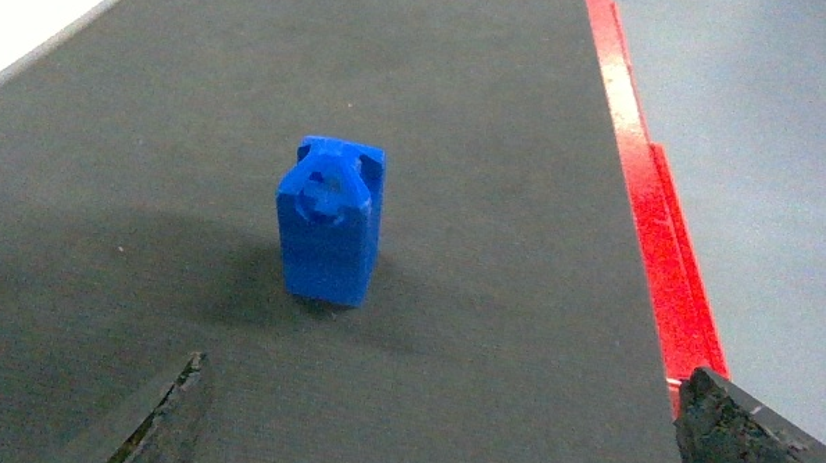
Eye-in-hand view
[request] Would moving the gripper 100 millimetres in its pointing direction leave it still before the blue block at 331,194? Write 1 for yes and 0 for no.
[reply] 1
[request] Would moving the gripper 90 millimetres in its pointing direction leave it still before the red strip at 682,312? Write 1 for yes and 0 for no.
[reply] 1
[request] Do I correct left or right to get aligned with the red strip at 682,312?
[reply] right
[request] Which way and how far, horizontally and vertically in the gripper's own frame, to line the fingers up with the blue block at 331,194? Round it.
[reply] 4 centimetres to the left, then 5 centimetres down
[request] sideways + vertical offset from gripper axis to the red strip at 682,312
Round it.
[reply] 16 centimetres to the right, then 15 centimetres down
